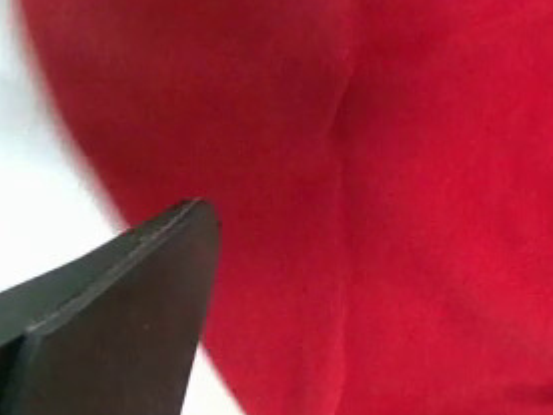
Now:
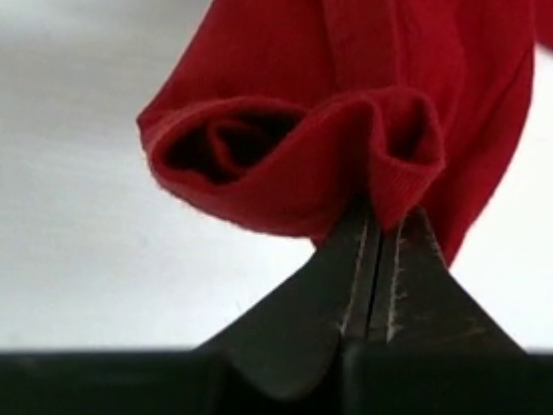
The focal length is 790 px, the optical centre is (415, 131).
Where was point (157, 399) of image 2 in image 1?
on the gripper
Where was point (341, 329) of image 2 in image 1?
on the gripper
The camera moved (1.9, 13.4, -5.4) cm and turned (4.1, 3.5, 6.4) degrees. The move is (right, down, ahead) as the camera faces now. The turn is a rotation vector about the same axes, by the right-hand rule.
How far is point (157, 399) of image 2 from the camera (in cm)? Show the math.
Match in image 1: it moves with the camera, so can't triangulate
Estimated depth ≈ 3.3 cm
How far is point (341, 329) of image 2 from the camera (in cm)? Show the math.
Match in image 1: it moves with the camera, so can't triangulate
Estimated depth ≈ 8.6 cm
